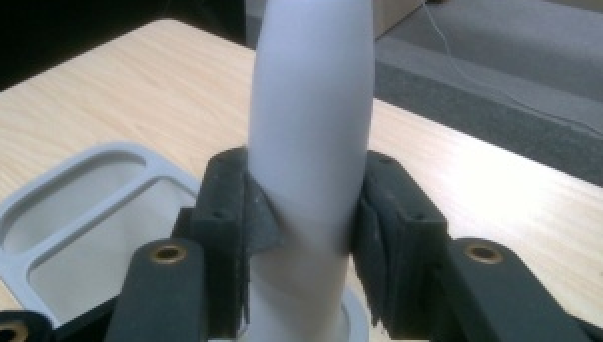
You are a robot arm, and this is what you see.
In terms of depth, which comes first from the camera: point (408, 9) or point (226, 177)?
point (226, 177)

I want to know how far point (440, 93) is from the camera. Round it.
roughly 1.7m

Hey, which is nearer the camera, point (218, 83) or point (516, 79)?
point (218, 83)

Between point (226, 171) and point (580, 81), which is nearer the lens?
point (226, 171)

